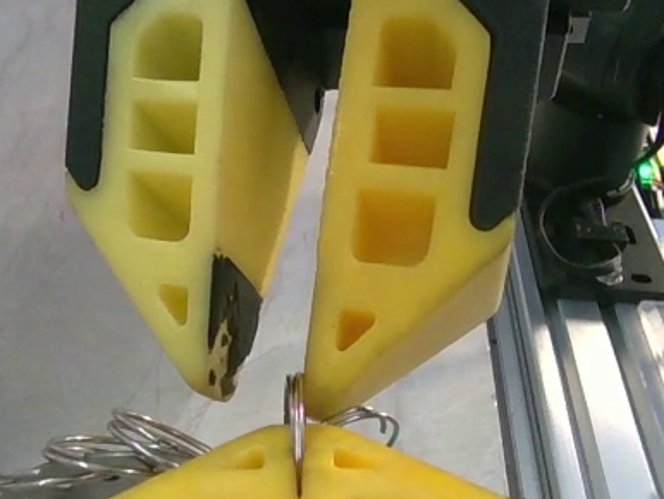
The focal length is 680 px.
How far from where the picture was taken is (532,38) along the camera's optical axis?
0.284 ft

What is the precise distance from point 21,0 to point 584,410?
22.85 inches

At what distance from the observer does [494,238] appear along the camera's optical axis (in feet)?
0.288

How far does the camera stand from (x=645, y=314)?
1.196ft

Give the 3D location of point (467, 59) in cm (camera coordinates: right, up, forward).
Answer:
(1.8, 2.5, 8.8)

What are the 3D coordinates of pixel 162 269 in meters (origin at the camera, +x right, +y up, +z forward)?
(-0.025, -0.003, 0.098)

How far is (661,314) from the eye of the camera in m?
0.365

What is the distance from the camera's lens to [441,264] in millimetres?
89

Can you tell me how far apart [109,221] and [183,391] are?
0.228 metres

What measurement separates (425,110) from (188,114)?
3.5 cm

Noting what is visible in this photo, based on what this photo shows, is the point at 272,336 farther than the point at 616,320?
No

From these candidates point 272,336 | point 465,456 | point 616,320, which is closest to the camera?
point 465,456

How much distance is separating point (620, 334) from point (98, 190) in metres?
0.319

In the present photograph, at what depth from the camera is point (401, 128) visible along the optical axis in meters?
0.092

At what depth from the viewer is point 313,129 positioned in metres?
0.146

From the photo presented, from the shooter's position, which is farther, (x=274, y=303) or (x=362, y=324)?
(x=274, y=303)

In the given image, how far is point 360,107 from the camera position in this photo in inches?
3.58

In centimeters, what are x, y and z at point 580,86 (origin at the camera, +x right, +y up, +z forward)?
(12.8, 8.4, 35.1)

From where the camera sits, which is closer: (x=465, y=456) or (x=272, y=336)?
(x=465, y=456)

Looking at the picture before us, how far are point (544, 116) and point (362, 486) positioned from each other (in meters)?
0.342

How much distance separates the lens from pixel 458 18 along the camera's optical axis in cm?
8.8

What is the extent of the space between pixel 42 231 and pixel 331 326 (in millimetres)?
337

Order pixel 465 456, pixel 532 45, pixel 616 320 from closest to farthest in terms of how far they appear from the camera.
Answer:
pixel 532 45, pixel 465 456, pixel 616 320
